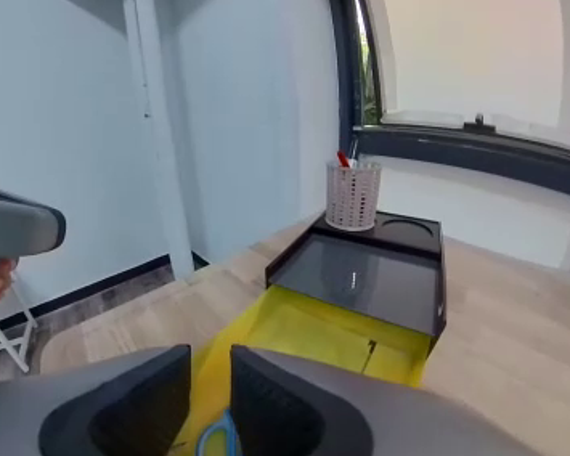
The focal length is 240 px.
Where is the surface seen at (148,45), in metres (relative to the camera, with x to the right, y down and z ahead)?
(-0.556, -0.842, 0.821)

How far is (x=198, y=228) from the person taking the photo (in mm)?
1514

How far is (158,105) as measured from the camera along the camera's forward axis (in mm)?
954

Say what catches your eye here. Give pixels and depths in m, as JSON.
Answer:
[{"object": "scissors", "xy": [219, 453], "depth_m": 0.167}]

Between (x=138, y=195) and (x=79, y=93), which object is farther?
(x=138, y=195)

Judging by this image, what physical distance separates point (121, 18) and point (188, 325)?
5.769 ft

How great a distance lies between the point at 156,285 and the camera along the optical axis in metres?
1.512

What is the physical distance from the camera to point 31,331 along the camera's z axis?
912 mm

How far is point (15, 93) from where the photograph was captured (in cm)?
66.4

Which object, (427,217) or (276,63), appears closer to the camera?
(276,63)

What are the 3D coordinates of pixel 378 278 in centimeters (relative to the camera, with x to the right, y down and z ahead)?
(12.0, 6.3, 31.6)

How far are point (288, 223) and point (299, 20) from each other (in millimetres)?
690

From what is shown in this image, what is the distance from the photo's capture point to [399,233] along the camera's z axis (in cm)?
39.5

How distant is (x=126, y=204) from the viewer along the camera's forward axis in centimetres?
134.0

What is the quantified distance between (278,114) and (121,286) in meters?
1.555

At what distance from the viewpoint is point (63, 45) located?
0.781 metres

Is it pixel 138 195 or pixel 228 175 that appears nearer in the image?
pixel 228 175

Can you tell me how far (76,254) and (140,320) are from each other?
1.389 metres
